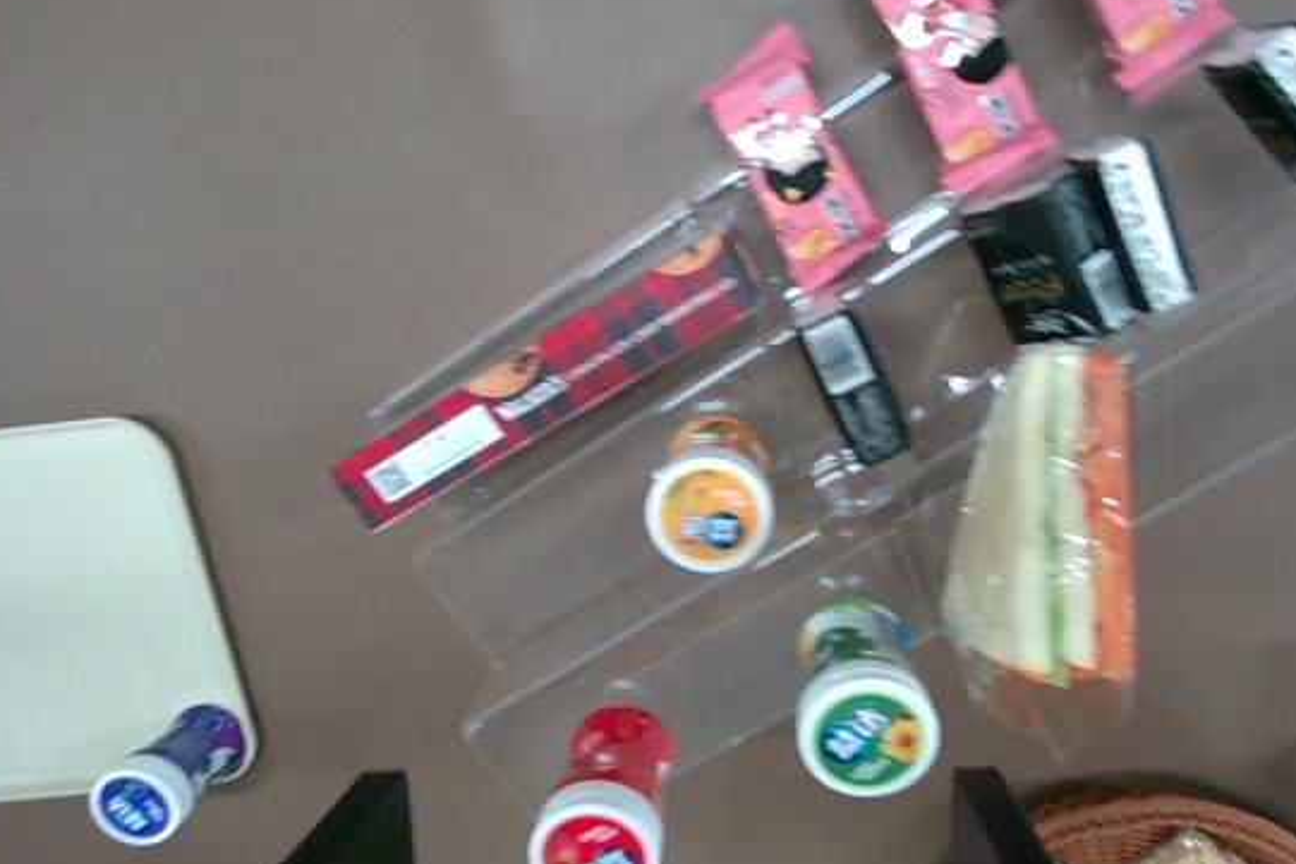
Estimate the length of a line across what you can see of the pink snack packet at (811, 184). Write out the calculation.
Real span ≈ 11.6 cm
Edge pixels: (743, 58), (852, 260)
Span in the image = √((852 - 743)² + (260 - 58)²) = 230 px
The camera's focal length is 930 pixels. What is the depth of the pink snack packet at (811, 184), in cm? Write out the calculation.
Depth = focal length · real span / span in the image = 930 · 11.6 / 230 = 46.9 cm
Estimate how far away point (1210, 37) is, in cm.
44.8
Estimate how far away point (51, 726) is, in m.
0.651
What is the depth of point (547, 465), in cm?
56.0
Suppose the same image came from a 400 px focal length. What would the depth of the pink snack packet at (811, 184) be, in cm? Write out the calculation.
Depth = focal length · real span / span in the image = 400 · 11.6 / 230 = 20.2 cm
